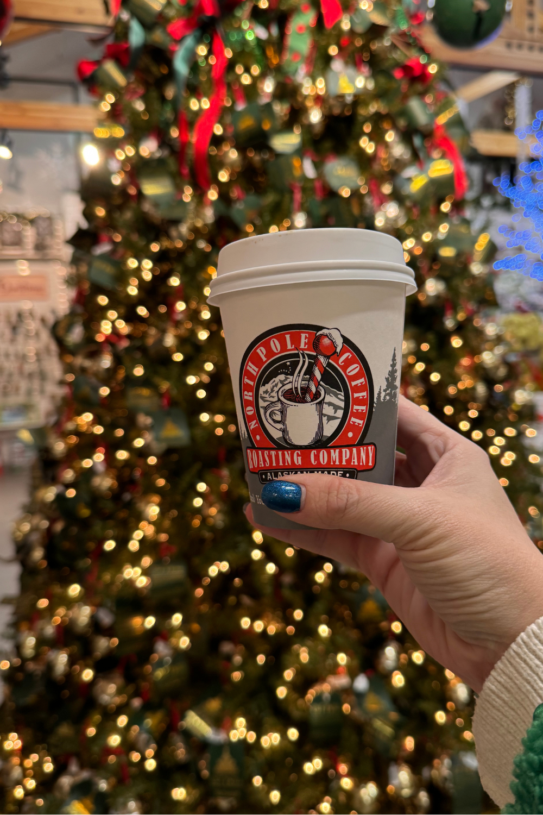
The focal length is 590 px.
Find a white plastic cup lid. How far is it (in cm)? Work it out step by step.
Position in the image: (310, 259)
Edges: (218, 267), (403, 254)
Size in the image = √((403 - 218)² + (267 - 254)²) = 185 px
True size ≈ 7.9 cm
Depth = focal length × true size / size in the image = 590 × 7.9 / 185 = 25.2 cm
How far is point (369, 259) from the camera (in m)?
0.252
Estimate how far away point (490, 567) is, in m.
0.238
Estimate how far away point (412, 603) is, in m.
0.302
